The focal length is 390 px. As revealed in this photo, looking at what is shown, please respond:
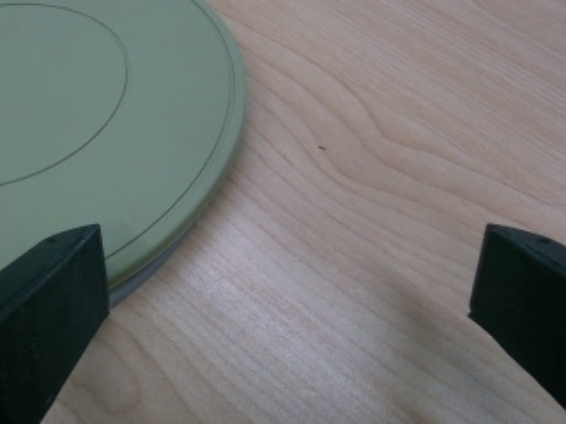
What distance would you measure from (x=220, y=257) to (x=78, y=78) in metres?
0.074

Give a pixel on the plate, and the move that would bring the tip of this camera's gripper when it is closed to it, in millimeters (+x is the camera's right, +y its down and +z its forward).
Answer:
(15,113), offset (-77, -35, -9)

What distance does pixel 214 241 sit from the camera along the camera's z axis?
117 mm

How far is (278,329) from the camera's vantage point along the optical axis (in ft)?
0.350

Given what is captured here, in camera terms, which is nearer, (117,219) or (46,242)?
(46,242)

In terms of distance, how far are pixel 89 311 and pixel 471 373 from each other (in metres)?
0.099

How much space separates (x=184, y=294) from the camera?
0.354ft

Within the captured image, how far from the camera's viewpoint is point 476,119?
0.509ft

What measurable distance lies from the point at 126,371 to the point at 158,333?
0.040 feet

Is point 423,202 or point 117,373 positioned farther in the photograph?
point 423,202

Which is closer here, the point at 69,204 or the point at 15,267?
the point at 15,267

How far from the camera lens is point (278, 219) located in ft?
0.403

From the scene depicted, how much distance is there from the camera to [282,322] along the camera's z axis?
108 mm

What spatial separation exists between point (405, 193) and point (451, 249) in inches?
0.92

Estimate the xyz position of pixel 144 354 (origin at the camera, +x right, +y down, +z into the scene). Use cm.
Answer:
(-3.7, 3.8, 9.9)

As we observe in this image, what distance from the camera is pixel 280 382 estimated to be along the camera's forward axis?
3.95 inches

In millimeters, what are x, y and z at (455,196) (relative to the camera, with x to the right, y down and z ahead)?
(59, -5, 135)

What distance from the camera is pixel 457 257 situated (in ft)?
0.409
